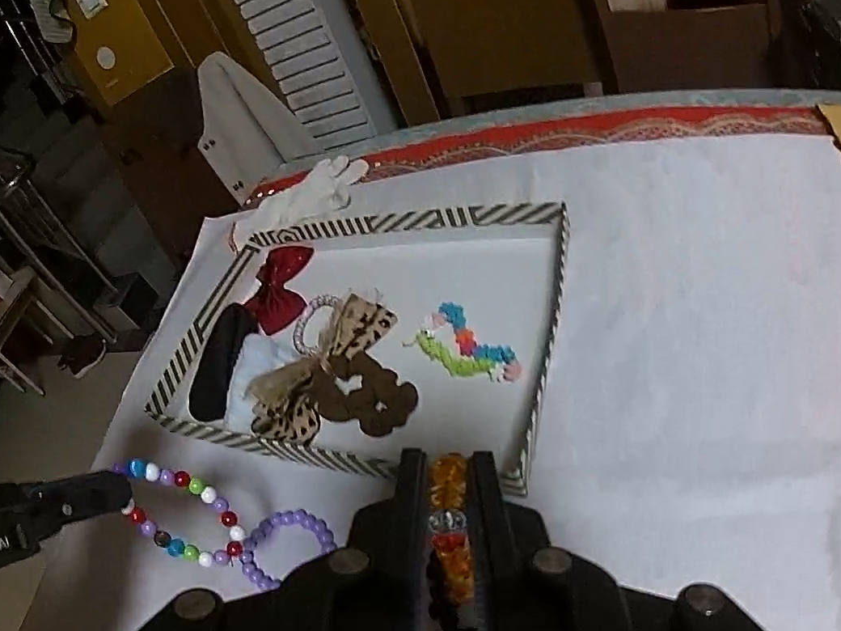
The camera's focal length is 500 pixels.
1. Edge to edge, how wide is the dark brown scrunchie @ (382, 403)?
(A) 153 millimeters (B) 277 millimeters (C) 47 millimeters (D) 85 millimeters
(C)
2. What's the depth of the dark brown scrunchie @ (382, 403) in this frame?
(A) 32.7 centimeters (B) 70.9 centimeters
(A)
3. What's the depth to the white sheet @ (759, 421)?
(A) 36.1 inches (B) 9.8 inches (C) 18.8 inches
(B)
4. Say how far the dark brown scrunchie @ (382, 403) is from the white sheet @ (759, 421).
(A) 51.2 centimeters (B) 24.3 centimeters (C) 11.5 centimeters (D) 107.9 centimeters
(B)
